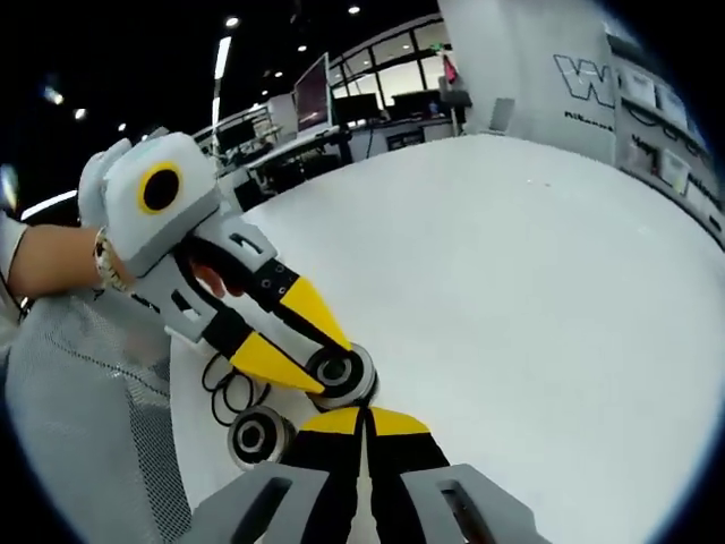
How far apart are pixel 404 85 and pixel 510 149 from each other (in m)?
2.976

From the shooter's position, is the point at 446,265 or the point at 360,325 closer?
the point at 360,325

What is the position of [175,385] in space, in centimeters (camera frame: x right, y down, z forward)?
(-18.0, 9.2, 15.9)

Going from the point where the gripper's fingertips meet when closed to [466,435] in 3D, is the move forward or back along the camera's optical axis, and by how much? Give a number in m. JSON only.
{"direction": "back", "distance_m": 0.028}

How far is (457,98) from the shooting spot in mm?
1536

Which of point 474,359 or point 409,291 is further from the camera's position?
point 409,291

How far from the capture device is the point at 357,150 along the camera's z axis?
1.773 metres

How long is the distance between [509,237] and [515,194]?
131 mm

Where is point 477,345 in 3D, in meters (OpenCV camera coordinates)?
(0.070, 0.035, 0.135)

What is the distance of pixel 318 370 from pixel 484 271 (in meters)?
0.148

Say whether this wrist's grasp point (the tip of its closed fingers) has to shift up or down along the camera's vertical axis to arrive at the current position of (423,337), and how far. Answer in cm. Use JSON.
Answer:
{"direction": "up", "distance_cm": 3.0}

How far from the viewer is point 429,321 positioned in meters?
0.159

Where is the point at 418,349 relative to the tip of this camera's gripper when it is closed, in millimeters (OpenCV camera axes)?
(29, -23, 19)

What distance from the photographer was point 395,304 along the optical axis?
0.584ft

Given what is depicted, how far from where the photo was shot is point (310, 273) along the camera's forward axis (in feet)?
0.766

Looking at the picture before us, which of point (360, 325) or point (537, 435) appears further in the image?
point (360, 325)

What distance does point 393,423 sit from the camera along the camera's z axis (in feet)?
0.279

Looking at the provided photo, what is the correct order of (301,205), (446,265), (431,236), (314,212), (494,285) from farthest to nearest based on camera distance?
(301,205) > (314,212) > (431,236) > (446,265) > (494,285)

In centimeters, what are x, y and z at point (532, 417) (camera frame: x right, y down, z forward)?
(9.0, 6.9, 9.1)

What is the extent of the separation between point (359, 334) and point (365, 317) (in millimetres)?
16

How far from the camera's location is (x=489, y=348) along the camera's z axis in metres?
0.131

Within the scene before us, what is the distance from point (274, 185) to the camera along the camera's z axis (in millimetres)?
3089

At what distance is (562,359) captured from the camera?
0.351 ft

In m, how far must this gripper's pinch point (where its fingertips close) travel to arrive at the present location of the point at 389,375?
0.017

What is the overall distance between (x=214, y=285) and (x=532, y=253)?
283 millimetres

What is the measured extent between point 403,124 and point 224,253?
209.0cm

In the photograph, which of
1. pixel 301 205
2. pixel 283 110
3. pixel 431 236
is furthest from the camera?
pixel 283 110
